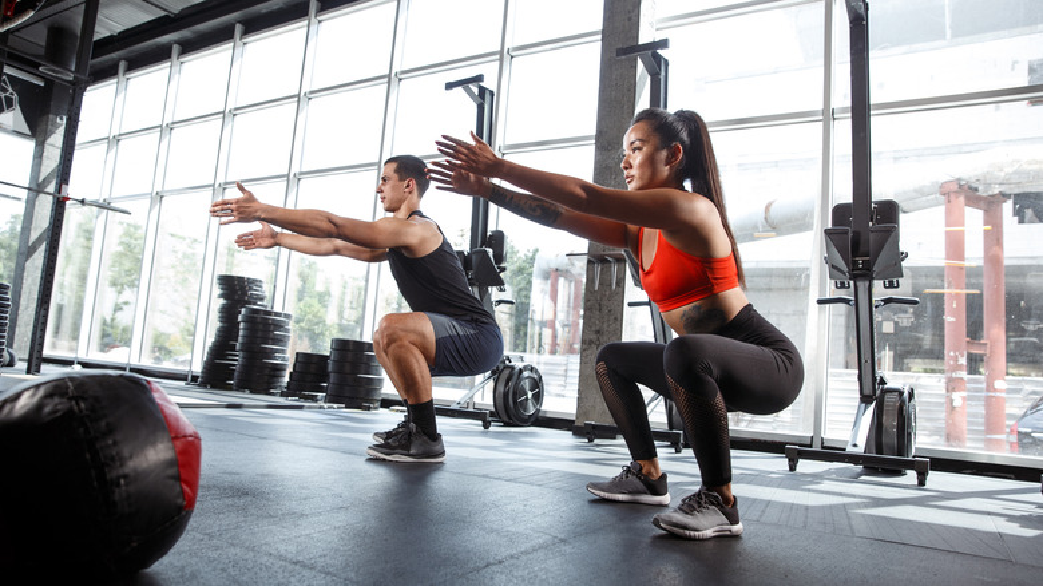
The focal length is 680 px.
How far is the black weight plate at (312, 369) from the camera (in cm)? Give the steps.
Edge pixels: (292, 370), (328, 368)
Actual size: about 36.1 cm
Apparent size = sqrt((328 - 292)^2 + (370 - 368)^2) = 36 px
Depth = focal length * actual size / apparent size = 680 * 36.1 / 36 = 681.9 cm
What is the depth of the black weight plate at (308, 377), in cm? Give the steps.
Edge pixels: (289, 377), (328, 378)
Actual size: about 39.2 cm
Apparent size = sqrt((328 - 289)^2 + (378 - 377)^2) = 39 px
Depth = focal length * actual size / apparent size = 680 * 39.2 / 39 = 683.5 cm
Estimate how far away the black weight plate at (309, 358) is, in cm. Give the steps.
Edge pixels: (294, 356), (329, 359)
Actual size: about 34.9 cm
Apparent size = sqrt((329 - 294)^2 + (359 - 356)^2) = 35 px
Depth = focal length * actual size / apparent size = 680 * 34.9 / 35 = 678.1 cm
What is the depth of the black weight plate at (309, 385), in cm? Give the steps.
Edge pixels: (286, 385), (326, 387)
Actual size: about 40.0 cm
Apparent size = sqrt((326 - 286)^2 + (387 - 385)^2) = 40 px
Depth = focal length * actual size / apparent size = 680 * 40.0 / 40 = 680.0 cm
